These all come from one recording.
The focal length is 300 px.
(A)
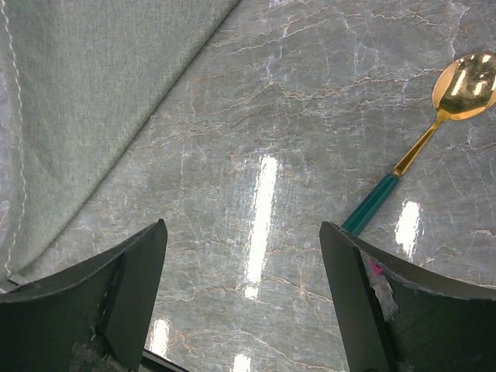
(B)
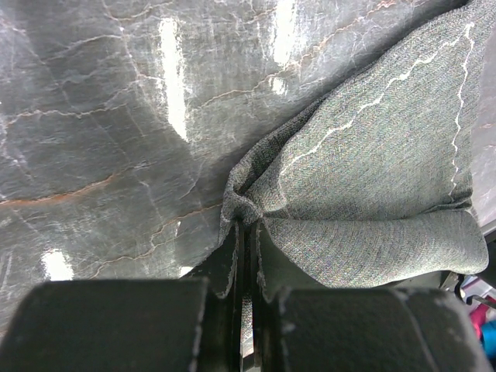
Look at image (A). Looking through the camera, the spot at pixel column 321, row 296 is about 280mm away.
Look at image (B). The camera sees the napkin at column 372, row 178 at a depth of 196mm.
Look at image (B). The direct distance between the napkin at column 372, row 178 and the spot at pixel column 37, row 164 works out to 177mm.
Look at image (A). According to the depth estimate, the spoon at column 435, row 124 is 234mm from the camera.
